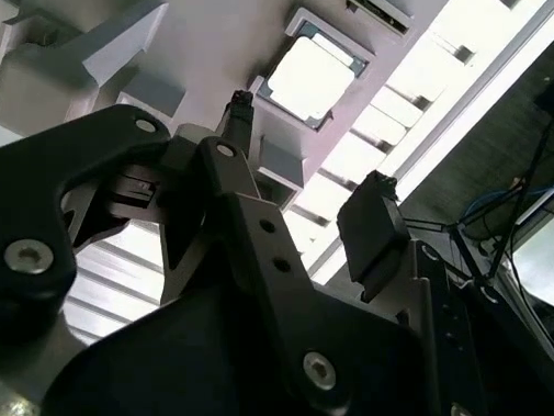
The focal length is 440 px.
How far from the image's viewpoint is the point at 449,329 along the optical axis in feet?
0.289

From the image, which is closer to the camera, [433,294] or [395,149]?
[433,294]

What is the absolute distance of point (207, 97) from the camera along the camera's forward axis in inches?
11.38

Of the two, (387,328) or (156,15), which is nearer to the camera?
(387,328)

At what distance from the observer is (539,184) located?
1.273 metres

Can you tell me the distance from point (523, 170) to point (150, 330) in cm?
144.7

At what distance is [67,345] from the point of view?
0.211 ft

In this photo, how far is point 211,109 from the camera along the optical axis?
0.294 meters

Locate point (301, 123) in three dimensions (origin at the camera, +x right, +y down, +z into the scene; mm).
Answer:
(16, -56, 286)

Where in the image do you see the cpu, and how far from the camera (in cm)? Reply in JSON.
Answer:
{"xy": [309, 77], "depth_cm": 26.5}

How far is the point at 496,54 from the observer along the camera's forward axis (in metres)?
0.278

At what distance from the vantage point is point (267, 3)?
0.255 m

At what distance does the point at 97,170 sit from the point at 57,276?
30 millimetres

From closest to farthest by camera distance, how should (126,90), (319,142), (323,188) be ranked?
1. (126,90)
2. (319,142)
3. (323,188)

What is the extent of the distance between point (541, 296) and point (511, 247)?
0.344 meters

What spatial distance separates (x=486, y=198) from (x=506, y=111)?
282mm

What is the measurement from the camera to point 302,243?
14.54 inches

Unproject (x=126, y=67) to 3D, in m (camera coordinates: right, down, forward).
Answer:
(-0.098, -0.092, 0.278)
